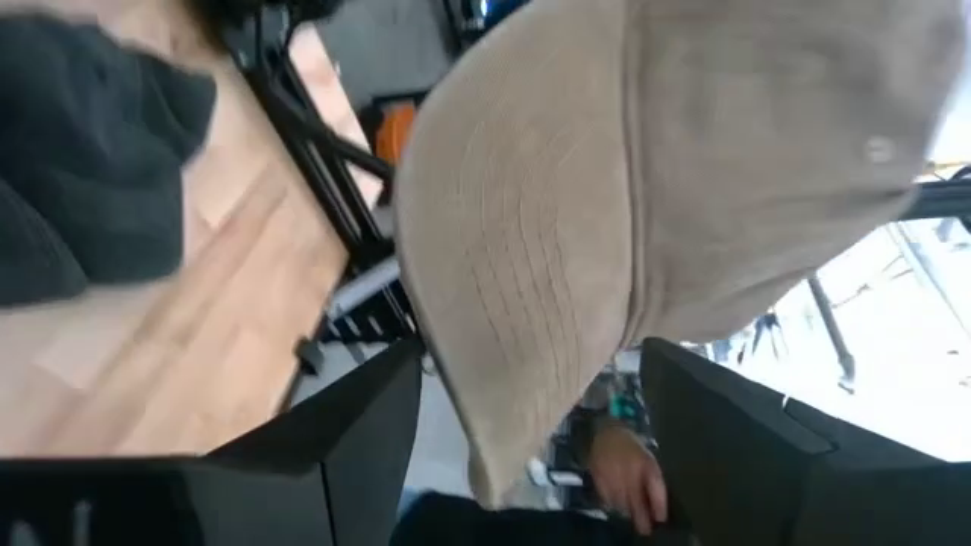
Estimate the distance from the fingertips to the tan cap at (x=666, y=181). Report lengths in cm. Digits only.
Answer:
9.9
Determine whether the dark cap at (x=84, y=167) is positioned to the right of the gripper in the frame. Answer yes or no.
Answer:
No.
Looking down the gripper's axis, how far ahead of the tips is the dark cap at (x=84, y=167)? Report lengths in cm. Digits only.
Answer:
23.9
Find the gripper-frame vertical offset from the pointing axis to the dark cap at (x=84, y=167). Report lengths in cm.
Answer:
up by 1.3
